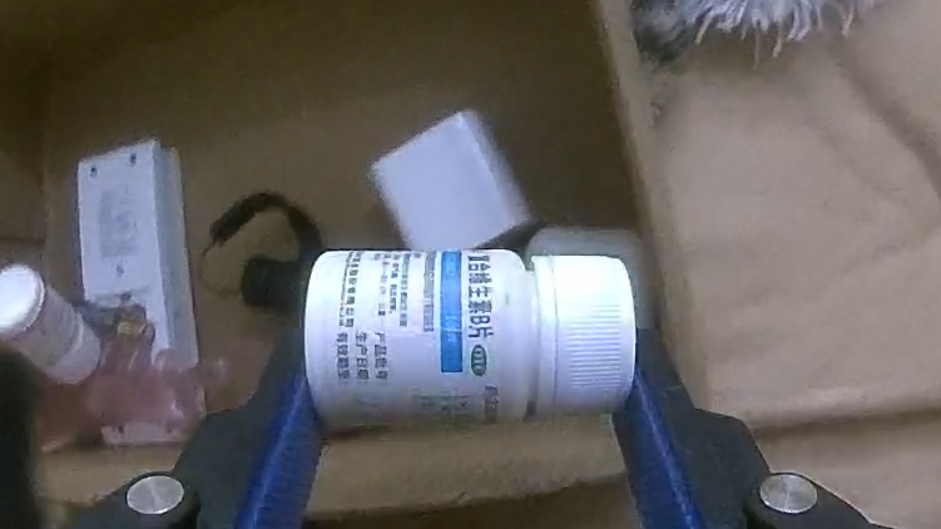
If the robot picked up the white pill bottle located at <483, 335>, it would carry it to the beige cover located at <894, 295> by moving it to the right in the frame.
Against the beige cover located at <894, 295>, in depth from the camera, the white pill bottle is closer.
